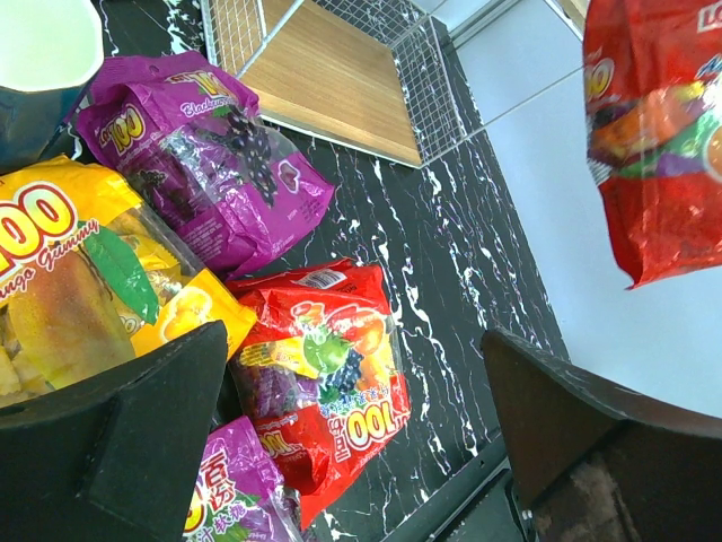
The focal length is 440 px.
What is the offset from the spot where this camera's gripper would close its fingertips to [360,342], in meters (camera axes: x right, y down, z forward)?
(0.000, 0.033, 0.190)

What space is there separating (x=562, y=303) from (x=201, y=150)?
0.741 meters

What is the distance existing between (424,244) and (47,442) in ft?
1.708

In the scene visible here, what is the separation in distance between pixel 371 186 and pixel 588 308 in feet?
1.701

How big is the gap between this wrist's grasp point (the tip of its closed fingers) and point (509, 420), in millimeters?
55

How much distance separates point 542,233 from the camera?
0.838 m

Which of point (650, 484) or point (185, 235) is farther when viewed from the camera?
point (185, 235)

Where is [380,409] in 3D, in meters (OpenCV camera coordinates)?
(0.014, 0.102, 0.334)

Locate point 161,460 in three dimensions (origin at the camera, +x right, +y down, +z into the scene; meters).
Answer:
(-0.045, 0.041, 0.098)

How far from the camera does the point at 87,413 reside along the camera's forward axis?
0.070 metres

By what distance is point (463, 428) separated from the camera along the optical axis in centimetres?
50.1

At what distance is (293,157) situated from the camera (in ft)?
1.224

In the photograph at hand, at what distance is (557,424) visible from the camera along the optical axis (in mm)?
94

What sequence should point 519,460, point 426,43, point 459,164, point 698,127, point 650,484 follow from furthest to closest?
point 426,43, point 459,164, point 698,127, point 519,460, point 650,484

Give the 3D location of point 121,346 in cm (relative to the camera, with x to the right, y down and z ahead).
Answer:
(-12.0, 3.5, 21.7)

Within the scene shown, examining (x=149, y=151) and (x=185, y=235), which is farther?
(x=185, y=235)

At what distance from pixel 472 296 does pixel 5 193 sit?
0.516 metres

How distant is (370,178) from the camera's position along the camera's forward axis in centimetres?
52.4

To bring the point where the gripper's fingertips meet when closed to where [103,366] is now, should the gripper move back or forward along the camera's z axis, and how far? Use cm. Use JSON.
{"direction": "forward", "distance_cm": 6.0}

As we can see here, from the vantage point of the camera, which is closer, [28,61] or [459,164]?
[28,61]

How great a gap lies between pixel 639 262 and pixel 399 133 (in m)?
0.374

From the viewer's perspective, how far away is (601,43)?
0.909 ft

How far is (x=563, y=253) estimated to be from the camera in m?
0.818

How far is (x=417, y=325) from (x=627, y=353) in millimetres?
492

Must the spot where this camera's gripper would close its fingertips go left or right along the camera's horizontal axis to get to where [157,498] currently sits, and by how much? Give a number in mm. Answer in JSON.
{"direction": "left", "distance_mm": 43}

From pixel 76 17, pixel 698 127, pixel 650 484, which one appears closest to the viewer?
pixel 650 484

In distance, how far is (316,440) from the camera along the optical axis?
11.16 inches
